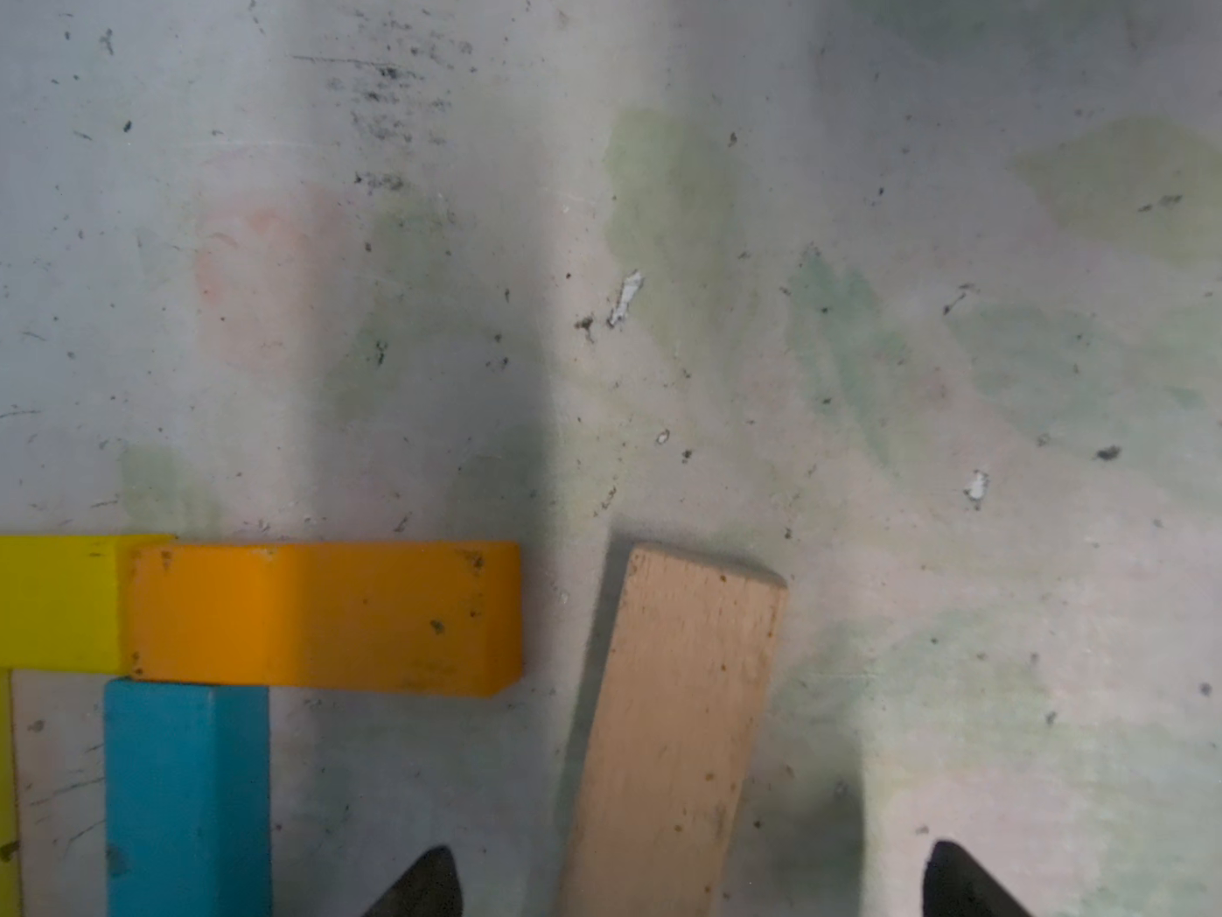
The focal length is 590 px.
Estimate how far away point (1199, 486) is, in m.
0.105
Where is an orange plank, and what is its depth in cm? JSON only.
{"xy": [403, 619], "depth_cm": 11.7}
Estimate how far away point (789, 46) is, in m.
0.115
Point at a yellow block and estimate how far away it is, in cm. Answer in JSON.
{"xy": [24, 575], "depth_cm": 13.2}
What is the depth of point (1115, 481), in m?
0.107
